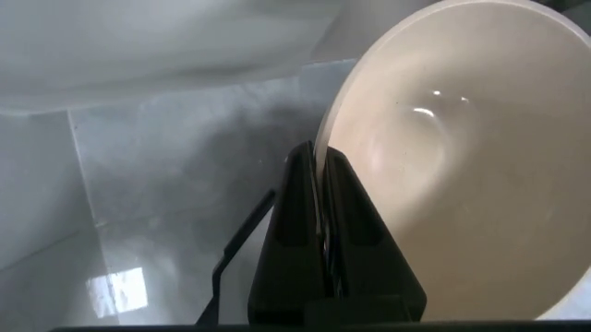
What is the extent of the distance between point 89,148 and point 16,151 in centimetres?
12.6

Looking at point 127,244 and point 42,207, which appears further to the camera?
point 127,244

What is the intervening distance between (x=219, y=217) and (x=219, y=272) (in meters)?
0.198

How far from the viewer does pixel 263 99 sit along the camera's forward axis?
608mm

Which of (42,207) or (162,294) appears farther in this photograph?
(162,294)

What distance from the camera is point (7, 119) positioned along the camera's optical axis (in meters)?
0.439

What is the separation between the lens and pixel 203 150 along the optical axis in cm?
60.4

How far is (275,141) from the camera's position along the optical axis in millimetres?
626

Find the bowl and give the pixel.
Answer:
[463,157]

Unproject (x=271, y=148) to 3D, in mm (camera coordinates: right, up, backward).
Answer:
(-51, 47, -627)

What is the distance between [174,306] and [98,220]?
0.239 m

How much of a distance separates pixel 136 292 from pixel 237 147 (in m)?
0.375

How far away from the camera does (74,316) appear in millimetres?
523

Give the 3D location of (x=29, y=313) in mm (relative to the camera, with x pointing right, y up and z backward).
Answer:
(-391, -207, -439)

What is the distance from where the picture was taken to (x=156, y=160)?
23.34 inches

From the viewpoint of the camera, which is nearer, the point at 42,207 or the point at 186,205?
the point at 42,207

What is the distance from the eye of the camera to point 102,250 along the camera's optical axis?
60.2 centimetres

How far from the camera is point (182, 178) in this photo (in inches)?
23.82
